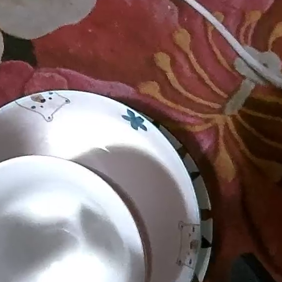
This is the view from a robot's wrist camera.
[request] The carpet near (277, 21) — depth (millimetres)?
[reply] 269 mm from the camera.
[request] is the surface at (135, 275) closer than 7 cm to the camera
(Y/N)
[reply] N
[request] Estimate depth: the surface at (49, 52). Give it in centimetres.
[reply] 28.4 cm from the camera.
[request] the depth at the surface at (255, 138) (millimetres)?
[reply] It's 239 mm away.
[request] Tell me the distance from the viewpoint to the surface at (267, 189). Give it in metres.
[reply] Around 0.227 m.
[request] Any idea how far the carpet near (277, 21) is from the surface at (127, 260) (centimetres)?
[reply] Roughly 26.6 cm in a straight line.
